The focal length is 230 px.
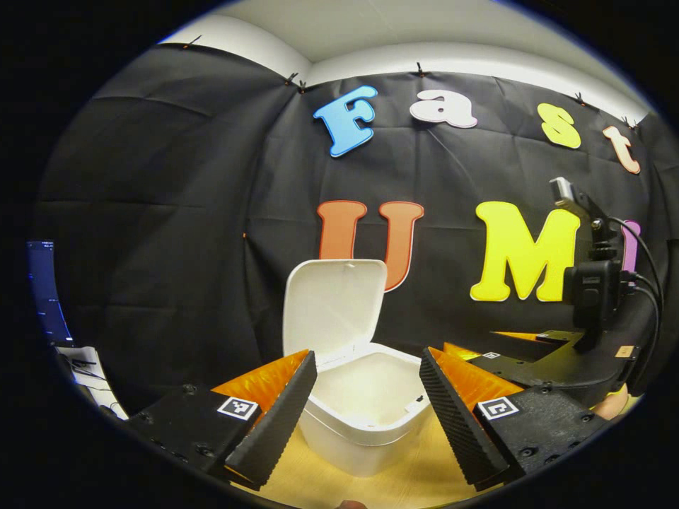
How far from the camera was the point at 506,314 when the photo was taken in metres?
0.442

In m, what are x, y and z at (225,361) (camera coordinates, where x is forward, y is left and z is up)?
(0.600, 0.389, -0.387)

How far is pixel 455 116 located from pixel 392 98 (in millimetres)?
244

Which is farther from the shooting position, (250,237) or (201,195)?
(250,237)

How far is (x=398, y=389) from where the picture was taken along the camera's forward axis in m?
0.316

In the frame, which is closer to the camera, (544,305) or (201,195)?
(544,305)

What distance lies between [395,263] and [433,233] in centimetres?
13.2

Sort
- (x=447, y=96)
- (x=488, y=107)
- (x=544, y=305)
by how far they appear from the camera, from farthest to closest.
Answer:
(x=447, y=96) → (x=488, y=107) → (x=544, y=305)

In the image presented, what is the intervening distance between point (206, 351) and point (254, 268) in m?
0.348

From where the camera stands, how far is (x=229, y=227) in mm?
641

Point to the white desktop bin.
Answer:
(365, 417)

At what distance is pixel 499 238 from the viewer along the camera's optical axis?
45.6 centimetres

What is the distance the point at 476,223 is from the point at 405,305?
0.989 feet

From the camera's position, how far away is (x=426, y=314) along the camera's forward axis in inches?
20.93

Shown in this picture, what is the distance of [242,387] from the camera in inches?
3.35

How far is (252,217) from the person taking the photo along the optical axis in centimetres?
68.8

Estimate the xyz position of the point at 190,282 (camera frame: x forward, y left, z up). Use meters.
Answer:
(0.539, 0.427, -0.084)

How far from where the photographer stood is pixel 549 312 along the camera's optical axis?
384mm
